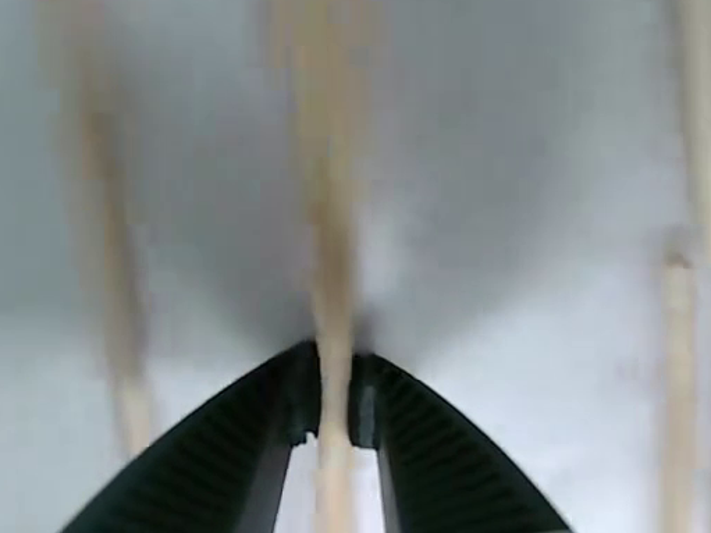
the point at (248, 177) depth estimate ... 0.114 m
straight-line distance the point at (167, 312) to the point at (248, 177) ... 0.033 m
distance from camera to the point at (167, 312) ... 0.124 m
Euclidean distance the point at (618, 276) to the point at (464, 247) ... 0.031 m
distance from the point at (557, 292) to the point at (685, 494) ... 0.063 m
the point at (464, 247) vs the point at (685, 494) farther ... The point at (685, 494)
